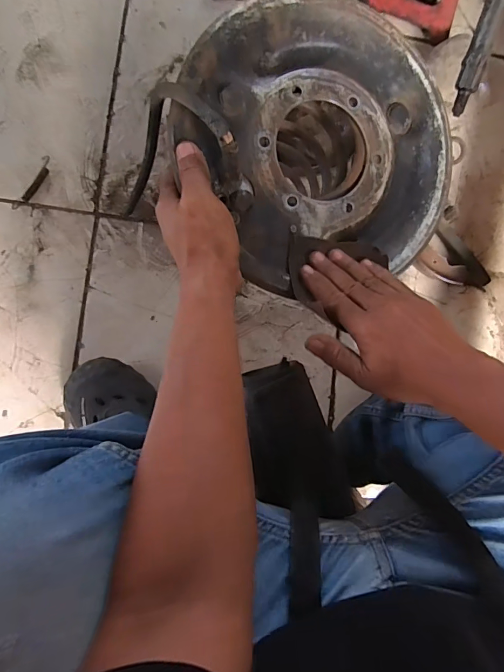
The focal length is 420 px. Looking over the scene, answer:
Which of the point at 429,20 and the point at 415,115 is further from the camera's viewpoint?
the point at 429,20

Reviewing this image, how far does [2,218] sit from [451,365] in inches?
25.22

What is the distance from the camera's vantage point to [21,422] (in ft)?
2.054

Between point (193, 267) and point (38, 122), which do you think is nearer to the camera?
point (193, 267)

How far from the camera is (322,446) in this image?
505 mm

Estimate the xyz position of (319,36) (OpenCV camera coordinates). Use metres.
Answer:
(0.062, -0.278, 0.372)

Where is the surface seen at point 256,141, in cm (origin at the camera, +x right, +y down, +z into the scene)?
(0.4, -17.2, 36.0)

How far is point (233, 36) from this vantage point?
33.8 centimetres

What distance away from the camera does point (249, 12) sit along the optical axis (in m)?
0.337

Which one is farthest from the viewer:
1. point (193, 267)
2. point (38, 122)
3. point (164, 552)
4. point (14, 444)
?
point (38, 122)

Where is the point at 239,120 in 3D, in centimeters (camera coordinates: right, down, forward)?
(-1.0, -18.4, 34.8)

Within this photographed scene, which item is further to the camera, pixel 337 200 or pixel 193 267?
pixel 337 200

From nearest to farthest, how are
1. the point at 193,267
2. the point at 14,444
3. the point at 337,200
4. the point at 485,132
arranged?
the point at 14,444 < the point at 193,267 < the point at 337,200 < the point at 485,132

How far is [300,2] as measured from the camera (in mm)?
347

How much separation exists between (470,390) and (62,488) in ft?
0.921

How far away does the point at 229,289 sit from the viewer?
12.70 inches

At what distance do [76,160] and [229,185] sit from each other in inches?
15.92

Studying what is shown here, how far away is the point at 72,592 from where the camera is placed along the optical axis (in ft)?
0.733

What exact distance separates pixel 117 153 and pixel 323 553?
61.5 cm

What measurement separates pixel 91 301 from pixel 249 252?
37.1 cm

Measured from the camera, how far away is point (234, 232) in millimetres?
323

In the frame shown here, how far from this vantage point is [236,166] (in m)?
0.333

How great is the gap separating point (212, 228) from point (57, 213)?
0.435 metres
